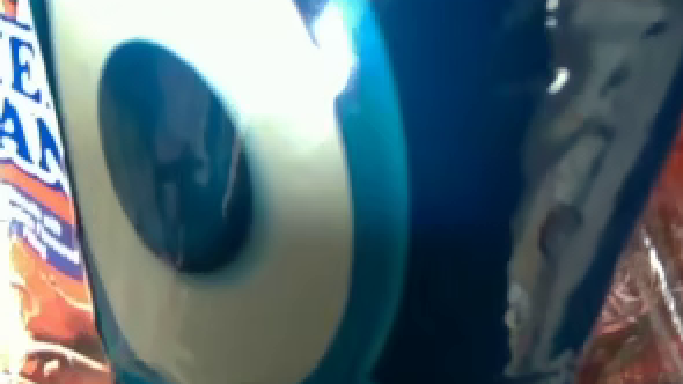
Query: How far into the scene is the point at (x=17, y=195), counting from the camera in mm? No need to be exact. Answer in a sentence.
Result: The camera is separated from the point at (x=17, y=195) by 124 millimeters.
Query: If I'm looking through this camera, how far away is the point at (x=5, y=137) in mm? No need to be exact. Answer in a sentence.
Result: From where the picture was taken, the point at (x=5, y=137) is about 120 millimeters away.
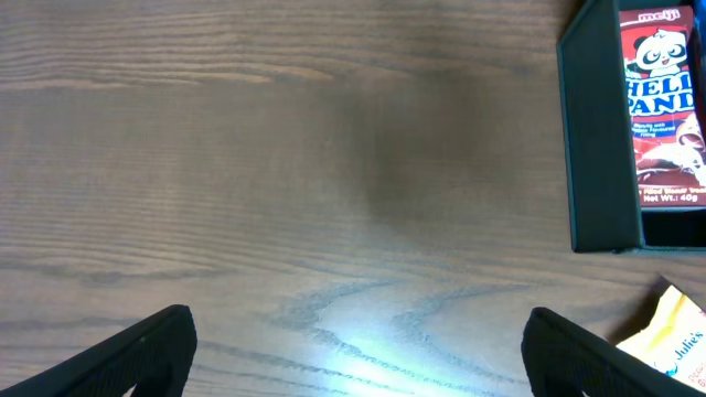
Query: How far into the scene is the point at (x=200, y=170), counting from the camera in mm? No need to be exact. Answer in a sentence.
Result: The camera is separated from the point at (x=200, y=170) by 338 millimeters.
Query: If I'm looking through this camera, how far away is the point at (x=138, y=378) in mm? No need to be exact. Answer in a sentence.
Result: From where the picture was taken, the point at (x=138, y=378) is about 75 millimeters away.
